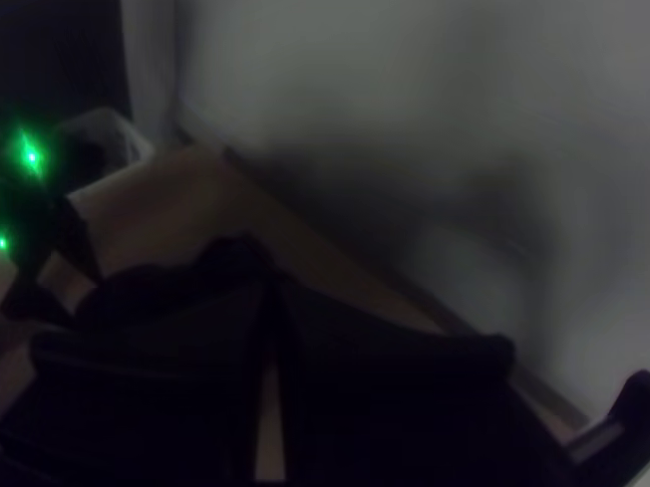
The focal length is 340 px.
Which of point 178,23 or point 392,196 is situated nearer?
point 392,196

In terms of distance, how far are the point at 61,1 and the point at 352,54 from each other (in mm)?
1344

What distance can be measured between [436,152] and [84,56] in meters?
1.54

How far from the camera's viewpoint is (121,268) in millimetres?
535

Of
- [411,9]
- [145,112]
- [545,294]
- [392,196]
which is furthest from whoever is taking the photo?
[145,112]

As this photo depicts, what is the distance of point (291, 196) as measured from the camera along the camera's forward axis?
2.884ft

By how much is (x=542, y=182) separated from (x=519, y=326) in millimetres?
302

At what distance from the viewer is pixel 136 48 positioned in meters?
1.10

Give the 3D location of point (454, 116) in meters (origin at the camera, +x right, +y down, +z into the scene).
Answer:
(0.216, -0.198, 0.502)

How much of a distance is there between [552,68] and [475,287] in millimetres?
429

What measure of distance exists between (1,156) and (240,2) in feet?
2.21

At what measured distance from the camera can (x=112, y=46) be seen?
1169 mm

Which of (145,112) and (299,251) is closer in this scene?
(299,251)

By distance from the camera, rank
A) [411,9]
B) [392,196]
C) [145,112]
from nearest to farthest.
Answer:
[411,9], [392,196], [145,112]

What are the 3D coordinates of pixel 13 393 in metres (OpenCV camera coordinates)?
(-0.463, 0.265, 0.327)

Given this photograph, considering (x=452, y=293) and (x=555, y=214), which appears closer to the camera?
(x=555, y=214)

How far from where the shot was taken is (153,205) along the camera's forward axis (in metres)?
0.65

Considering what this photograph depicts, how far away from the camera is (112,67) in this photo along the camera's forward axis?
4.076 feet

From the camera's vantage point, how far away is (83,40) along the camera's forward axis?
3.404 ft

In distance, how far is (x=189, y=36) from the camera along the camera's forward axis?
2.690ft

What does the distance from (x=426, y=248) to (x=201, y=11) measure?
2.743ft

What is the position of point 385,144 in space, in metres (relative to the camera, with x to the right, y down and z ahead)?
(0.117, -0.182, 0.621)

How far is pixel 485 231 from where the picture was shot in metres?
0.57
